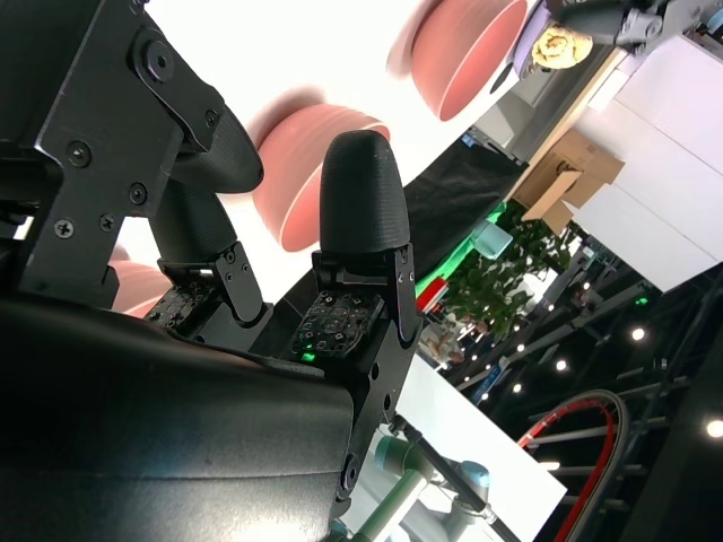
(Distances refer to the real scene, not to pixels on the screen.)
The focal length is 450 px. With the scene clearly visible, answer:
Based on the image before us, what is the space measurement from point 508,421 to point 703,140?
439.7 cm

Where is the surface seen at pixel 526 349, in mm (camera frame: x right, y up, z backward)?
(2104, -979, -5769)

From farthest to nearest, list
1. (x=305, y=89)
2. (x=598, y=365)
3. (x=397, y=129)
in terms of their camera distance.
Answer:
(x=598, y=365) → (x=397, y=129) → (x=305, y=89)

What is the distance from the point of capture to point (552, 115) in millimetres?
2074

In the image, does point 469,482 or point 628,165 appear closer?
point 469,482

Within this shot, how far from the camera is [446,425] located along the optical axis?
2.160 meters

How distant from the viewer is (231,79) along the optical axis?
0.252m

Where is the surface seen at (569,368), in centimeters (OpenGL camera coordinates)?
(250.6, -115.7, -541.7)

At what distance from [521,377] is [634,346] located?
1322 mm

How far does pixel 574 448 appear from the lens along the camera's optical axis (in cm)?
471.1

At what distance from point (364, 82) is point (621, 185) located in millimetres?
2453

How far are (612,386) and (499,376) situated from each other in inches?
56.31

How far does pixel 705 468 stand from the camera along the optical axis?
3230 mm

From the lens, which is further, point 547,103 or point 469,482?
point 547,103

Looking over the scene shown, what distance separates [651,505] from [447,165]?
3.608m

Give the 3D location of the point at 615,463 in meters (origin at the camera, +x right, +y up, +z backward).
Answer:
(2.229, -1.689, -3.924)

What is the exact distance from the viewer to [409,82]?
471 millimetres

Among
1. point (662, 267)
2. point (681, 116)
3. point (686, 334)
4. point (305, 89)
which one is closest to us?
point (305, 89)

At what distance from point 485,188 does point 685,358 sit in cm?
426.3

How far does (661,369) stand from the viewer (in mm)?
4342

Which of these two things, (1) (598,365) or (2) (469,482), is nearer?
(2) (469,482)

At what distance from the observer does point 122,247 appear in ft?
0.908

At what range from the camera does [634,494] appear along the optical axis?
3755 mm
